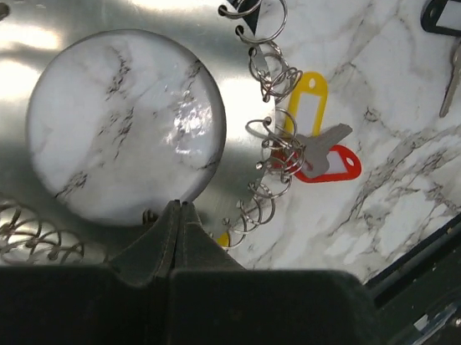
Input: Which way, right or left, is the wrong direction to pan the camera to centre the black key tag at pixel [441, 16]?
[A] right [B] left
Output: B
Input: For someone opposite the camera, to bring the yellow tag at pixel [313, 84] closer to the black key tag at pixel [441, 16], should I say move it to your right or left?
[A] left [B] right
Output: A
